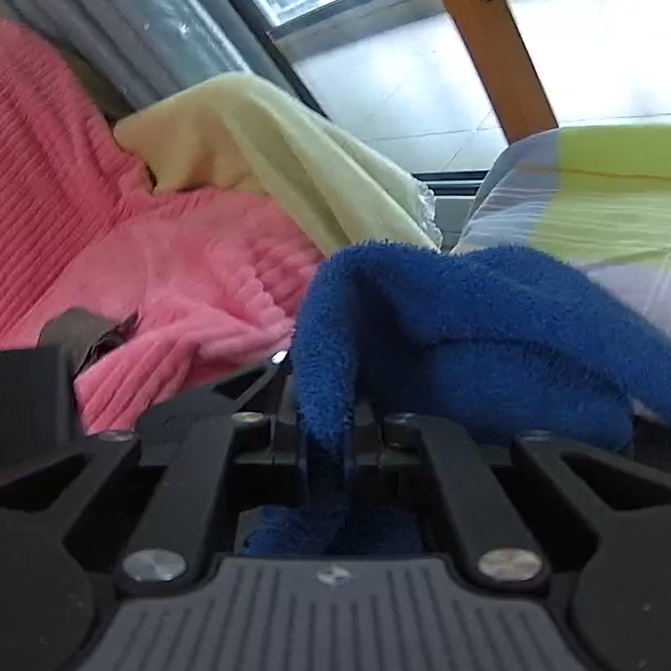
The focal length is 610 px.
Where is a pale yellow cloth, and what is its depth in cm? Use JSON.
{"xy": [234, 130], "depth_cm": 67.5}
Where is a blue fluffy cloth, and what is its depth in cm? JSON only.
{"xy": [505, 343], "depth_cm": 12.8}
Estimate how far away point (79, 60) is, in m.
1.038
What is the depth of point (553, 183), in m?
0.422
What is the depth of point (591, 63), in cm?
163.3
